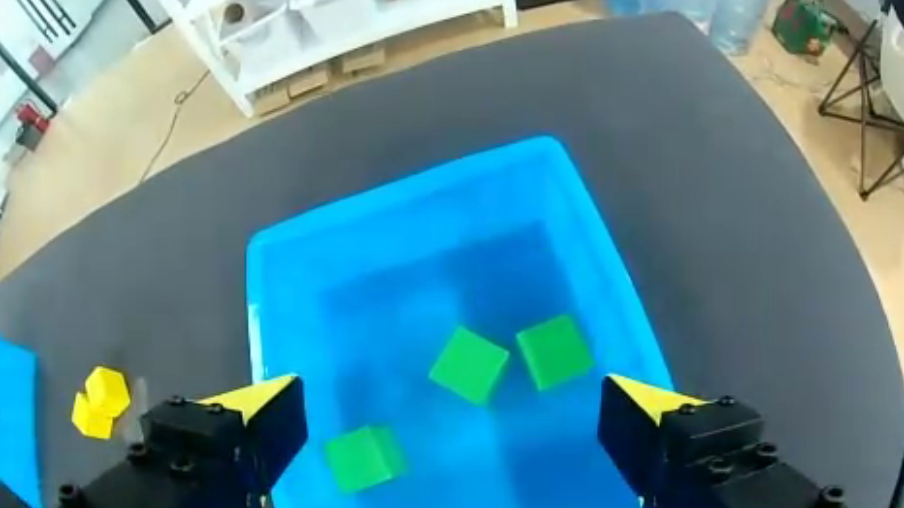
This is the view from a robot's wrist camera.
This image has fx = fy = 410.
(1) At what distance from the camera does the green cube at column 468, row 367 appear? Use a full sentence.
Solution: From where the picture was taken, the green cube at column 468, row 367 is about 18.9cm away.
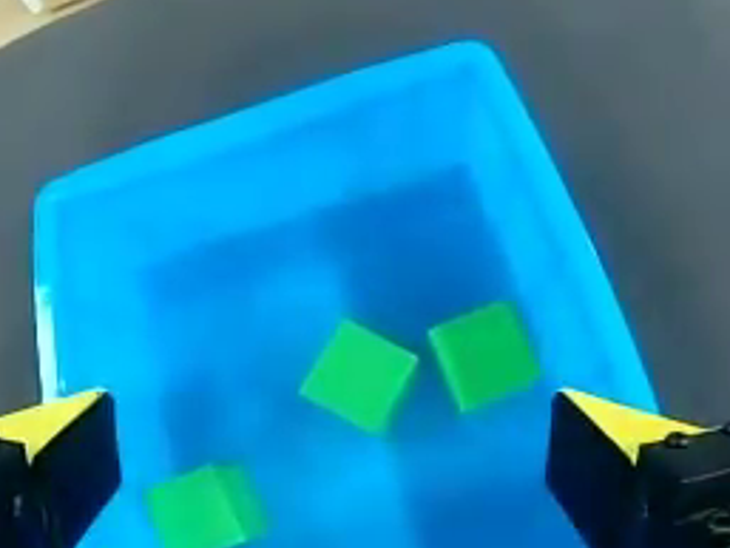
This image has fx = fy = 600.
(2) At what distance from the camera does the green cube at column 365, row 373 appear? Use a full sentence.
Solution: From where the picture was taken, the green cube at column 365, row 373 is about 19.0cm away.
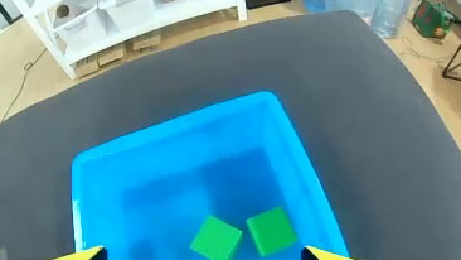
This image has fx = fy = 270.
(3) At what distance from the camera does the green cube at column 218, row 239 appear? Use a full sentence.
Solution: From where the picture was taken, the green cube at column 218, row 239 is about 19.0cm away.
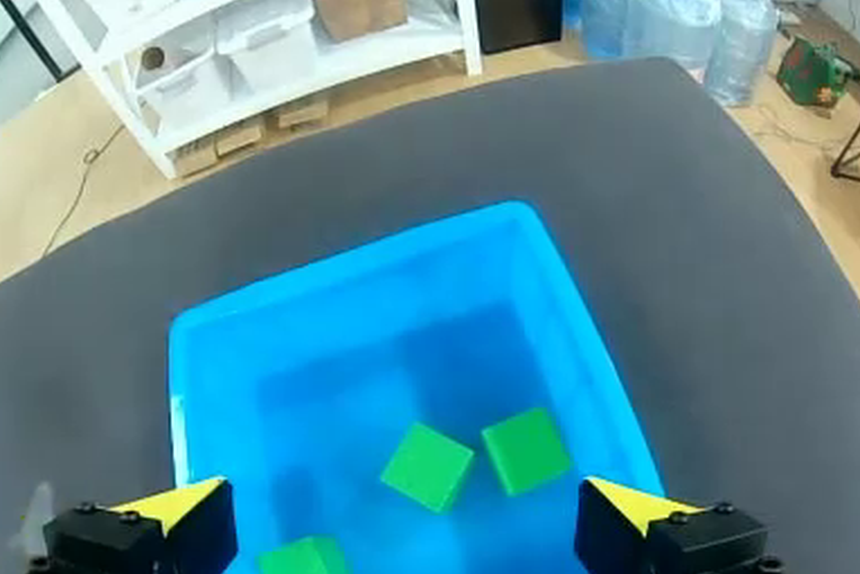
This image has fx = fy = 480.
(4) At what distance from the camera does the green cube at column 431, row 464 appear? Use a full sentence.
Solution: From where the picture was taken, the green cube at column 431, row 464 is about 19.0cm away.
